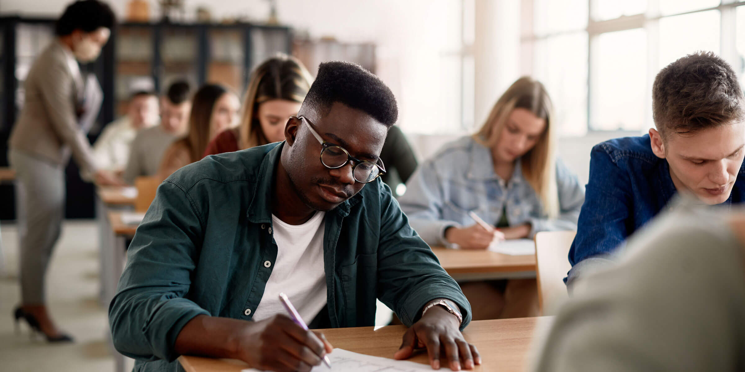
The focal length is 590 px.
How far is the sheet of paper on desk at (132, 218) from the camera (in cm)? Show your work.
Edges: (120, 216), (144, 216)
True size ≈ 11.2 cm
Apparent size = 144 - 120 = 24 px
Distance from the camera = focal length · true size / apparent size = 590 · 11.2 / 24 = 275.3 cm
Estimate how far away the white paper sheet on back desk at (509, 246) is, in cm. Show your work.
Edges: (489, 247), (535, 246)
True size ≈ 17.5 cm
Apparent size = √((535 - 489)² + (247 - 246)²) = 46 px
Distance from the camera = focal length · true size / apparent size = 590 · 17.5 / 46 = 224.5 cm
